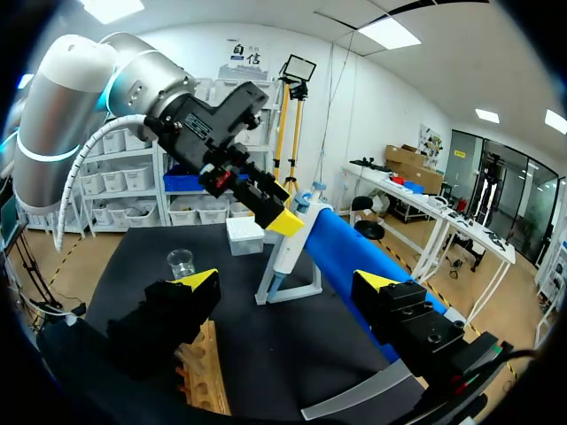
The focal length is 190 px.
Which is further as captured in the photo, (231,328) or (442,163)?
(442,163)

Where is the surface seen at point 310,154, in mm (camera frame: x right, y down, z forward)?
(317, -719, 2489)

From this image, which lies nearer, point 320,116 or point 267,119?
point 267,119

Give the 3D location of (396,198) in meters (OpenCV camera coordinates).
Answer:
(1.906, -0.141, 2.877)

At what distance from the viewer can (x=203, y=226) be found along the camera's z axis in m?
0.67

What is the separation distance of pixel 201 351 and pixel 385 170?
7.777 ft

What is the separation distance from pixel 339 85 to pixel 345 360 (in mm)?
2907

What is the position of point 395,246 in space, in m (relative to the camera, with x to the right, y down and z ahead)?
(1.385, 0.510, 2.073)

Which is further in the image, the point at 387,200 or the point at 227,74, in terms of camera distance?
the point at 387,200

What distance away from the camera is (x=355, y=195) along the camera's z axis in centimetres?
267.8

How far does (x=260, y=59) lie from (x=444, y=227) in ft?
8.72

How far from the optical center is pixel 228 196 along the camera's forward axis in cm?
213.8

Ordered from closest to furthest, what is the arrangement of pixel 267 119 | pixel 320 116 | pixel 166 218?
pixel 166 218 → pixel 267 119 → pixel 320 116

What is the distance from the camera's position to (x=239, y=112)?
15.6 centimetres

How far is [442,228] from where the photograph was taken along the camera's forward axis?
1207 mm

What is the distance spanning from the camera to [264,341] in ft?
0.97

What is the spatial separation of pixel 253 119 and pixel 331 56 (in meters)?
2.81

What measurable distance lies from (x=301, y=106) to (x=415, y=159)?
8.077 ft

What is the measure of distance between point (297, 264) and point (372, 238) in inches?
50.66

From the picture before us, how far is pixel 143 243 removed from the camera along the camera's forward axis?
0.51m

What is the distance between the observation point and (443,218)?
3.726 feet

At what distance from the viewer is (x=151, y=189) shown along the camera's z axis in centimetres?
152.4

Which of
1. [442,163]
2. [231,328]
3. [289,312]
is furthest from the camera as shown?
[442,163]
